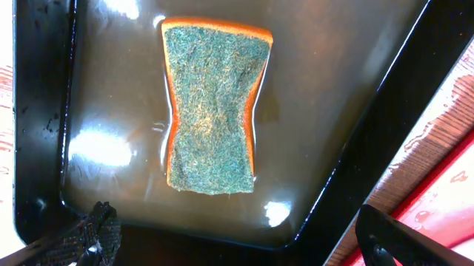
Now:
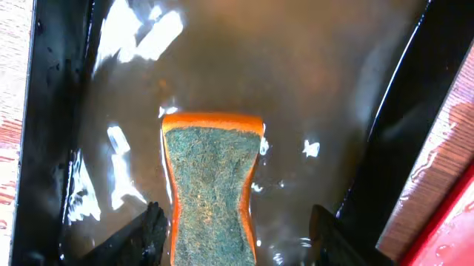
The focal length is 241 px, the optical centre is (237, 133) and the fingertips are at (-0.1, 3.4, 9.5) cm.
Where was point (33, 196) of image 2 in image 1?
[30, 142]
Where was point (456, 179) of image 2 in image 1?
[448, 152]
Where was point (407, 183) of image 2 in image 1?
[400, 151]
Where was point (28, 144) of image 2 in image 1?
[21, 91]
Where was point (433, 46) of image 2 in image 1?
[451, 10]
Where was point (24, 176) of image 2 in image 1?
[20, 125]
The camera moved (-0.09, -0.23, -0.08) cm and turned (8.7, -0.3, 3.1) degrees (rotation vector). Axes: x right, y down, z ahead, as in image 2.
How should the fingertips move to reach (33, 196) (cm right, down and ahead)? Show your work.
Same point in image 1: (30, 142)
Lens distortion: small
With the camera's turn undone = (30, 142) rotated by (-8.7, 0.3, -3.1) degrees = (30, 190)
Disparity in y = 190 - 196 = -6 px, too small to triangulate
Depth by eye: about 11.7 cm
Right of the camera = (x - centre x) * depth / focal length = (33 - 237) * 11.7 / 241 = -9.9 cm
Down from the camera = (y - centre y) * depth / focal length = (196 - 133) * 11.7 / 241 = 3.1 cm
Offset = (right, down, depth) - fingertips = (-9.9, 3.1, 11.7) - (-0.1, 3.4, 9.5) = (-9.8, -0.3, 2.2) cm
If I closed now, would that point be between the fingertips? no
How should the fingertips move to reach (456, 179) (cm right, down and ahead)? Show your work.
Same point in image 1: (448, 152)
Lens distortion: small
With the camera's turn undone = (448, 152) rotated by (-8.7, 0.3, -3.1) degrees = (456, 178)
Disparity in y = 178 - 179 = -1 px, too small to triangulate
Depth by eye: about 18.2 cm
Right of the camera: about 16.7 cm
Down from the camera: about 3.5 cm
Offset = (right, down, depth) - fingertips = (16.7, 3.5, 18.2) - (-0.1, 3.4, 9.5) = (16.8, 0.1, 8.7) cm
If I closed now, would that point be between the fingertips? no
